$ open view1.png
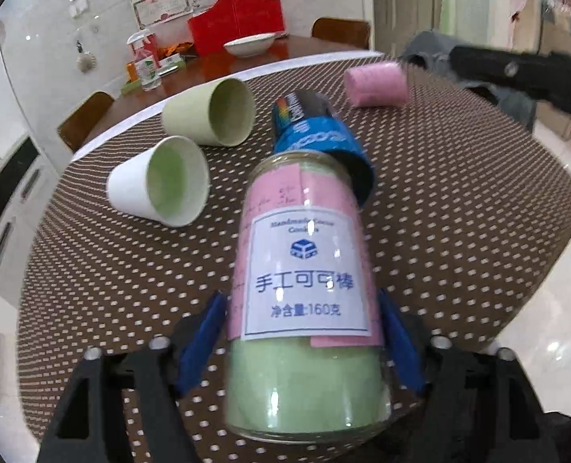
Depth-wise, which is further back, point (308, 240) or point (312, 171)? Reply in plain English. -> Point (312, 171) is the more distant one.
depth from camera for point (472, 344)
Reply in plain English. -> Approximately 10.8 centimeters.
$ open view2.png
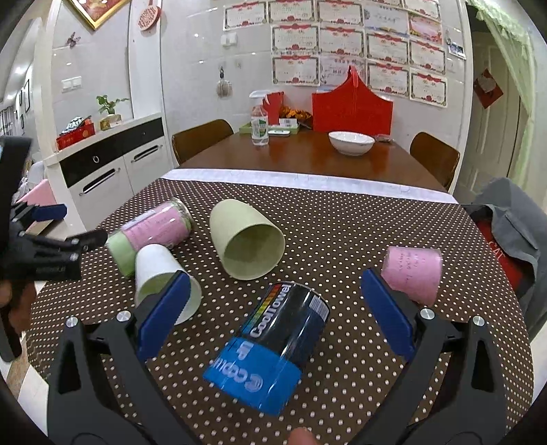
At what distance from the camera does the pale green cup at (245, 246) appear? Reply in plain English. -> It's roughly 28.5 centimeters from the lens.
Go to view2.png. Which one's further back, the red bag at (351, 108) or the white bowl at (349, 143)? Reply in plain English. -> It would be the red bag.
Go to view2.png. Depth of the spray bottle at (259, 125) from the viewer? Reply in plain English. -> About 73.7 centimeters from the camera.
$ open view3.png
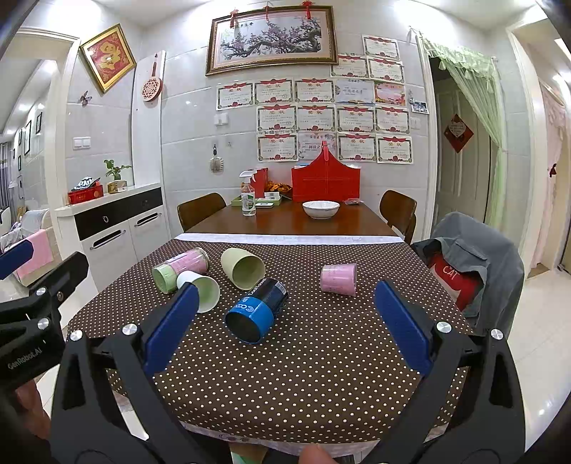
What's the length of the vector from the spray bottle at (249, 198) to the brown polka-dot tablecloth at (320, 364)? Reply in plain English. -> Looks like 86.4 centimeters.
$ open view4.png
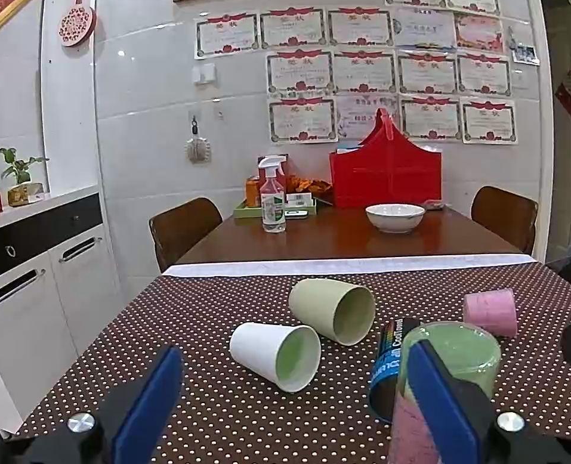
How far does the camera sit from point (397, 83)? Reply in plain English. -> About 139.7 centimeters.
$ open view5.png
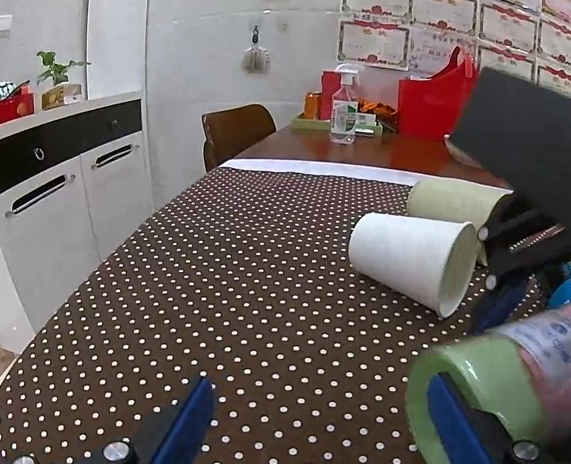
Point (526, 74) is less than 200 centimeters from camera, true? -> Yes
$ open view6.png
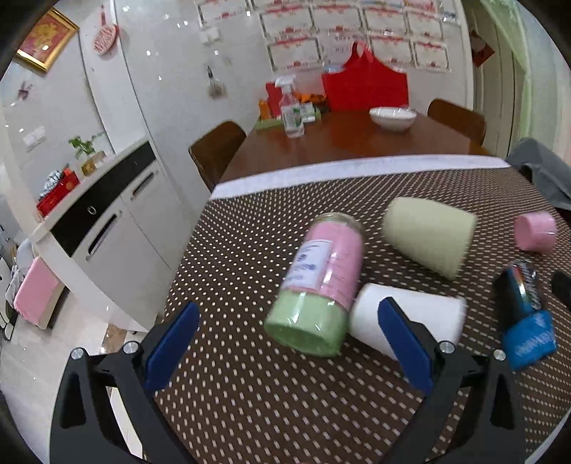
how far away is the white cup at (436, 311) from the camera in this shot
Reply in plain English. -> The depth is 12.8 centimeters.
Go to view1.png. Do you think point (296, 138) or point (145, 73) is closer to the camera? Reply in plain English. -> Point (296, 138) is closer to the camera.
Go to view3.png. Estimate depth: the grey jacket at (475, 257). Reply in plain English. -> Estimated at 52.0 centimeters.
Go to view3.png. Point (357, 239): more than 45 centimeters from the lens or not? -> Yes
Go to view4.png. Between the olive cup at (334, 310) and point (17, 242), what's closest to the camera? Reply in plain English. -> The olive cup at (334, 310) is nearer.
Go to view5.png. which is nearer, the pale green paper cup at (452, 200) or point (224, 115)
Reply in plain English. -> The closer one is the pale green paper cup at (452, 200).
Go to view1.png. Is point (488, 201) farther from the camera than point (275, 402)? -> Yes
